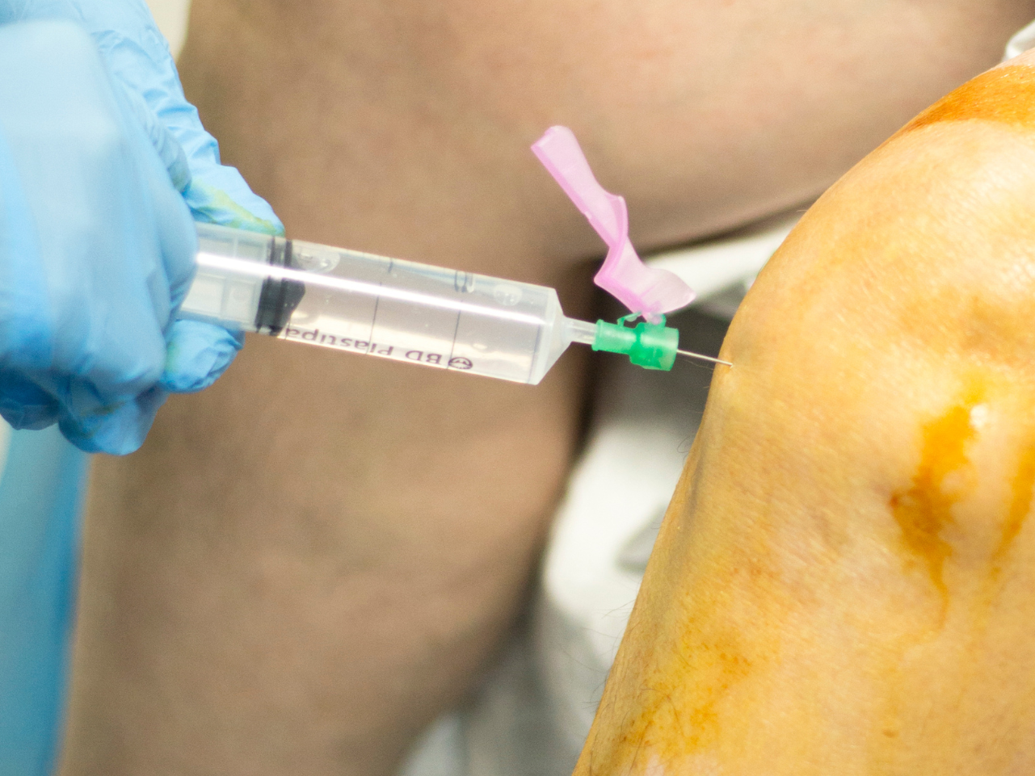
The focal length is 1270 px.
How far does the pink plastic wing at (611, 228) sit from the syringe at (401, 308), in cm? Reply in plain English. distance from the syringe at (401, 308) to the pink plastic wing at (611, 228) is roughly 5 cm
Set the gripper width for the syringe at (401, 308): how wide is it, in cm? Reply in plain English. The width across the syringe at (401, 308) works out to 2 cm.
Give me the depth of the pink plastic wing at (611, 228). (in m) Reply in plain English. Relative to the camera, the pink plastic wing at (611, 228) sits at a depth of 0.24 m.
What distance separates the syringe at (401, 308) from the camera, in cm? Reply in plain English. Measured from the camera, the syringe at (401, 308) is 25 cm away.
